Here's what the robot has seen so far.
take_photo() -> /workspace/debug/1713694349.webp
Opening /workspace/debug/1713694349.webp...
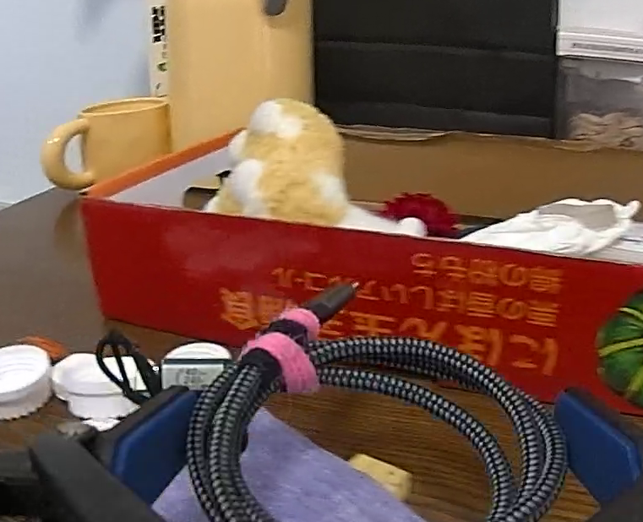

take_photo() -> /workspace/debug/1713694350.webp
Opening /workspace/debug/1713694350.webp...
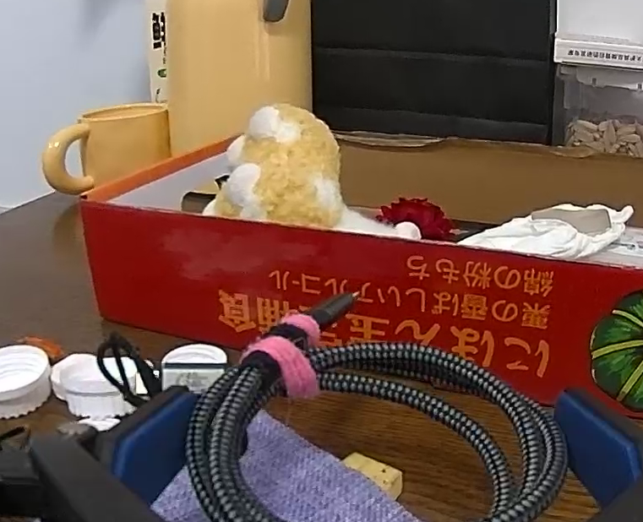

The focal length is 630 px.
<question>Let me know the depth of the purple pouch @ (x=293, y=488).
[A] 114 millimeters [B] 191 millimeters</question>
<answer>B</answer>
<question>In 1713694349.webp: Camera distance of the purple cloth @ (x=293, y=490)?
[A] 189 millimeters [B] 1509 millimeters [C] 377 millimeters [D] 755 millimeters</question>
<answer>A</answer>
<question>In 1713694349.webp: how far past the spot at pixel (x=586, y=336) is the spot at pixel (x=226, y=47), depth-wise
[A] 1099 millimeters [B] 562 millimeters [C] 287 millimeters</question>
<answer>C</answer>
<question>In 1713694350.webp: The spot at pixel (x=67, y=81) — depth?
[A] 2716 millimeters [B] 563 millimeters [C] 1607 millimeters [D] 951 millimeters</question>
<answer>D</answer>
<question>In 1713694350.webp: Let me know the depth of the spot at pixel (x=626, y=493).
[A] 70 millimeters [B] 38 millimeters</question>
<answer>A</answer>
